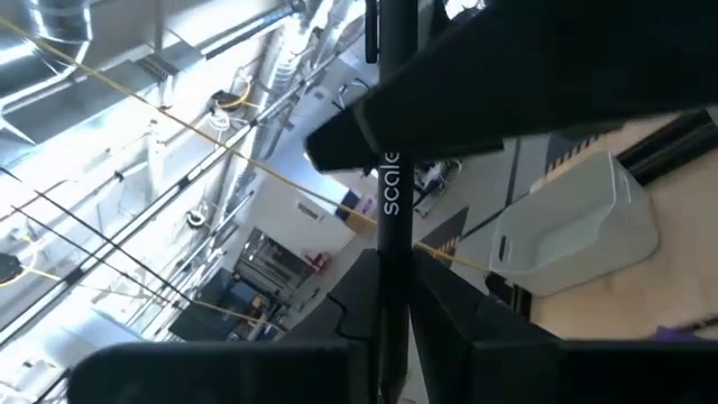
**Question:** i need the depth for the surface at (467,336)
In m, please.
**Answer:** ~0.06 m

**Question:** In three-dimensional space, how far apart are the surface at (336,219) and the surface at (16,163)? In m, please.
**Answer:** ~3.25 m

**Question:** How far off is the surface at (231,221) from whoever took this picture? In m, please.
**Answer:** ~4.73 m

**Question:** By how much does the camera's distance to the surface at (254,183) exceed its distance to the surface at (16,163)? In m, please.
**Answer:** ~2.28 m

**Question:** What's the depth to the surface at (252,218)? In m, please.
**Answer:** ~4.80 m

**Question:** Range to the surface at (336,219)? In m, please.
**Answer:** ~4.99 m

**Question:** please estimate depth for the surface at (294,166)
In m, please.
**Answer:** ~5.17 m

